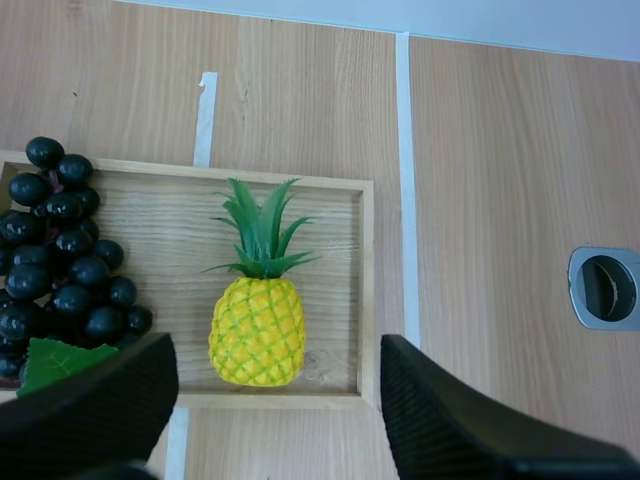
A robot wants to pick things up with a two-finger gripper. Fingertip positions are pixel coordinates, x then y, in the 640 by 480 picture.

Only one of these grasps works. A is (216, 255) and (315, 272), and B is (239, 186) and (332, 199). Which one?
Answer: A

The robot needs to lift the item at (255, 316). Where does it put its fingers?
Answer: [[205, 303], [312, 302]]

